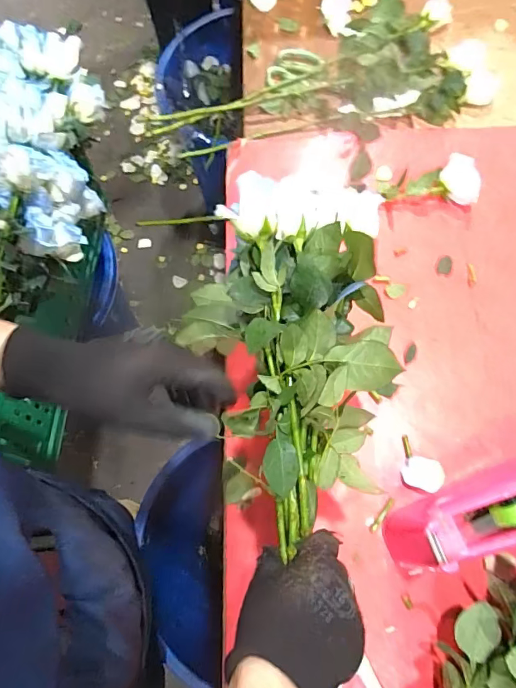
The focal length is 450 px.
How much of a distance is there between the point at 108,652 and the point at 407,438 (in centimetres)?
39.2

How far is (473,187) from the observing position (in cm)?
63.0

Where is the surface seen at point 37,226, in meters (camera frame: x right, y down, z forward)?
(-0.289, -0.152, 0.597)

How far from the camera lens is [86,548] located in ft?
1.069

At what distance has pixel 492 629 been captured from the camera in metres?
0.419

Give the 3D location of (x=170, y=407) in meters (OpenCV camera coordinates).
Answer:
(-0.066, 0.050, 0.335)

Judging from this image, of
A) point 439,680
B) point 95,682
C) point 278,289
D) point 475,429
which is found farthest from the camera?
point 475,429

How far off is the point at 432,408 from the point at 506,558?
0.186 meters

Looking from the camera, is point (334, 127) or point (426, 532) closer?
point (426, 532)

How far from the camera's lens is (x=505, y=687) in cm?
39.4

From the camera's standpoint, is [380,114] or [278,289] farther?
[380,114]

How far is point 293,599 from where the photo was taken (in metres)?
0.290

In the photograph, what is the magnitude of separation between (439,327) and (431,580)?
12.16 inches

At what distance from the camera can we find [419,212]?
2.152 ft

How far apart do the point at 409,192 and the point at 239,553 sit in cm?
53.4

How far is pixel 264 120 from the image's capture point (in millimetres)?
743

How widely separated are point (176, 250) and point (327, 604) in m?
1.404

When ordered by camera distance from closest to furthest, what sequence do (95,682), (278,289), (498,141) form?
(95,682)
(278,289)
(498,141)

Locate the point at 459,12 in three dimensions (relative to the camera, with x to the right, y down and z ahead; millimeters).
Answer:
(337, -549, 785)

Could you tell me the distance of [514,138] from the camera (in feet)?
2.250

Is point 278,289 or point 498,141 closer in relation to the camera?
point 278,289

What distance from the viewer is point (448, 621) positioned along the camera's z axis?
474 mm

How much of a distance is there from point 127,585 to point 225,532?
0.177m
